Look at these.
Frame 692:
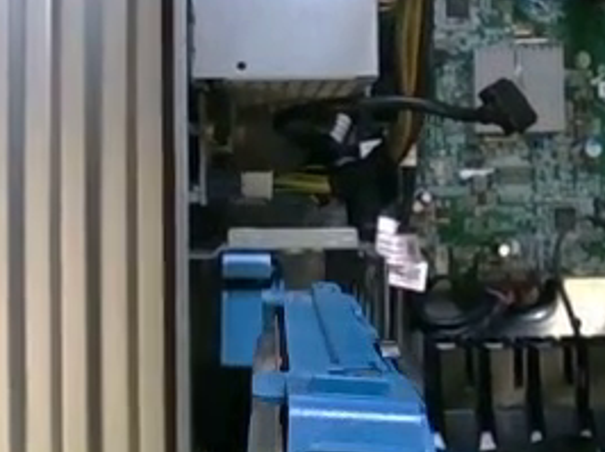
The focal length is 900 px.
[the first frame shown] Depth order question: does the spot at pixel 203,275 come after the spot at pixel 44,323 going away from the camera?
no
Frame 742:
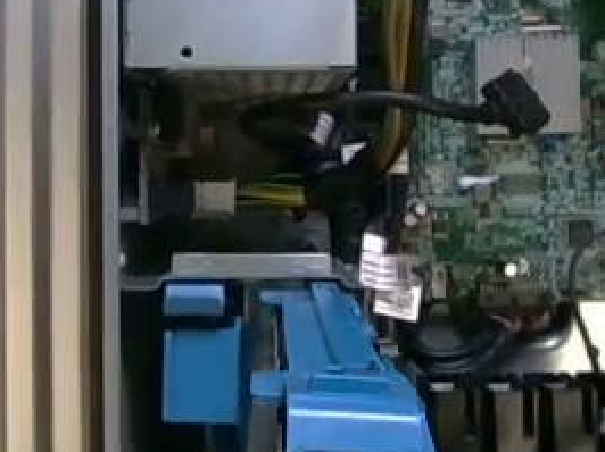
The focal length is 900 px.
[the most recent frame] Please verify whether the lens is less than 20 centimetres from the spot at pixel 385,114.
no
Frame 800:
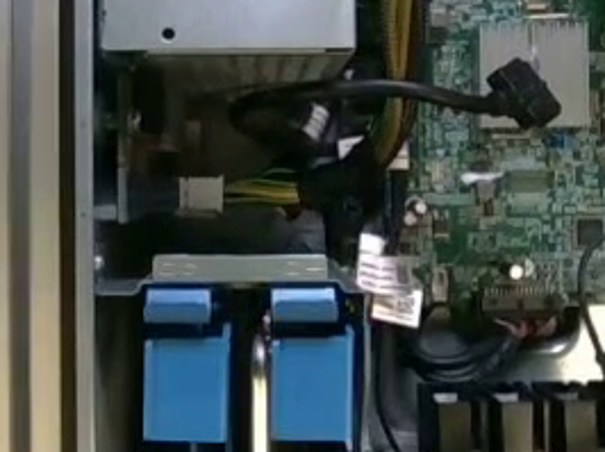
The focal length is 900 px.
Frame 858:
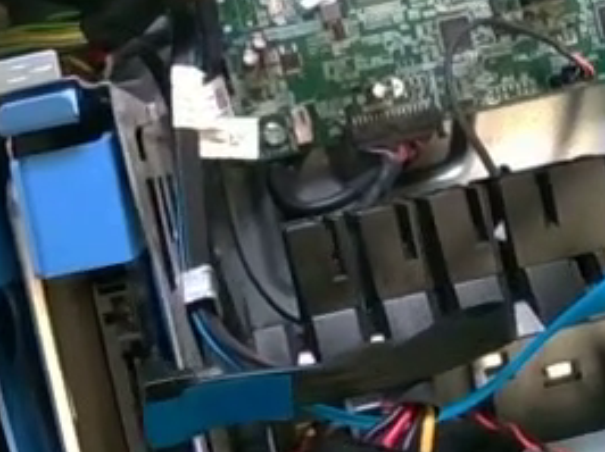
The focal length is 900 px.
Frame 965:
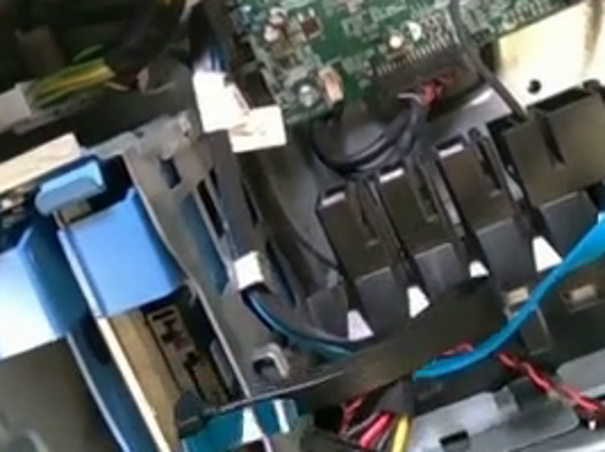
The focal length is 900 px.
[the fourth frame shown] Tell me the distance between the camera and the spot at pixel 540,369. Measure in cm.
about 25.2 centimetres
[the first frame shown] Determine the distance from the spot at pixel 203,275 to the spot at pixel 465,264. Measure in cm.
about 17.9 centimetres
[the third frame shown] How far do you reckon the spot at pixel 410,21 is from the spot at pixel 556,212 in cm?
about 12.5 centimetres
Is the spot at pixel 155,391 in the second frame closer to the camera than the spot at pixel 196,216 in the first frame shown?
yes
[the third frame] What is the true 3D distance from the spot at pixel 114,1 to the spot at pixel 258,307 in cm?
about 8.8 centimetres
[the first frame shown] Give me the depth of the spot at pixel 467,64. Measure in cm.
about 44.7 centimetres
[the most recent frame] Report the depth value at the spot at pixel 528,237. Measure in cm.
about 28.2 centimetres
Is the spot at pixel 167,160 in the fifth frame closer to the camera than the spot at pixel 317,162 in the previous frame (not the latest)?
yes
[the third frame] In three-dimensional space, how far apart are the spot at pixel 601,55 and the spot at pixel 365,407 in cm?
about 20.7 centimetres
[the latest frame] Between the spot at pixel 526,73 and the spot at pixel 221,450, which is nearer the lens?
the spot at pixel 221,450
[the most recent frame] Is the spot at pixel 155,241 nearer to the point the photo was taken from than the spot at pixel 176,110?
yes
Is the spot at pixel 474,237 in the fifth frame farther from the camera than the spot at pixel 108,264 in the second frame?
yes
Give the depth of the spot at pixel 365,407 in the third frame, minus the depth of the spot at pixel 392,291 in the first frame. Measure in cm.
-17.4 centimetres
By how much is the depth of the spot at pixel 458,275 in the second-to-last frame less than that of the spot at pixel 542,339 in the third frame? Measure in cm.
13.4 centimetres
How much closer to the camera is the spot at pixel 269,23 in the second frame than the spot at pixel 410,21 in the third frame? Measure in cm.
4.7 centimetres
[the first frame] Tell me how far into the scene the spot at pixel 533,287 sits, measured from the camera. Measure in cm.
about 45.4 centimetres
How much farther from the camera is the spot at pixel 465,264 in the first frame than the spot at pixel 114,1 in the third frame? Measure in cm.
23.9 centimetres
